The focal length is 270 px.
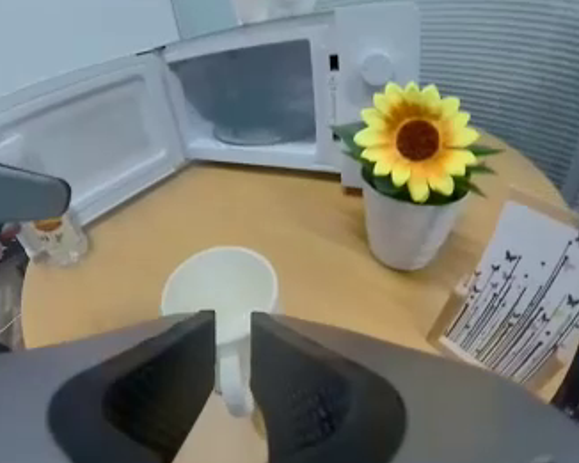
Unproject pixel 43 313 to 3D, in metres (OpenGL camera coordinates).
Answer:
(-0.309, -0.123, -0.261)

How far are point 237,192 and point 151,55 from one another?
29.8 centimetres

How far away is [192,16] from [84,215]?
5.317ft

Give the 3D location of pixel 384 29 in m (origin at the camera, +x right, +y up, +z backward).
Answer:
(0.117, 0.219, -0.247)

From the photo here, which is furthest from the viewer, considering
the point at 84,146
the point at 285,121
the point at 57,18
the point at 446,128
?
the point at 57,18

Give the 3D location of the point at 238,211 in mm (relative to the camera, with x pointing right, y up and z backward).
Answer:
(-77, 29, -406)

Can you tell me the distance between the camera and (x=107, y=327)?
0.26 m

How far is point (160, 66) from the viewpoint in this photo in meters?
0.39

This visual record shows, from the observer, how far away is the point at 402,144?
0.22 m

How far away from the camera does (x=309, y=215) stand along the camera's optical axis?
1.262 ft

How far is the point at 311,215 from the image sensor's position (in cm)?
38.5

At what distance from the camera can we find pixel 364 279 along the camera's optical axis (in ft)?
0.97

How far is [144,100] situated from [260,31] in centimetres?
24.7

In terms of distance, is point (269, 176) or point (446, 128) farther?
point (269, 176)

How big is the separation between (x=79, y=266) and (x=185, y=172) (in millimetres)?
281

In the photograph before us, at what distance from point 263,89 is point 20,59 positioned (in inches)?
69.30

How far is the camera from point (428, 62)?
30.58 inches

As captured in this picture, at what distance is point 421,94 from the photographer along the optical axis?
0.20 m

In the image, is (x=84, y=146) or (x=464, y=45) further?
(x=464, y=45)

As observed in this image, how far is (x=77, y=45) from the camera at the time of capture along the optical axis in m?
1.10

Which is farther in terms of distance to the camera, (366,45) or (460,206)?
(366,45)

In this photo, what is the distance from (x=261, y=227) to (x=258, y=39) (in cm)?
27.6

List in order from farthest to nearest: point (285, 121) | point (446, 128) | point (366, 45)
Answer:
1. point (285, 121)
2. point (366, 45)
3. point (446, 128)
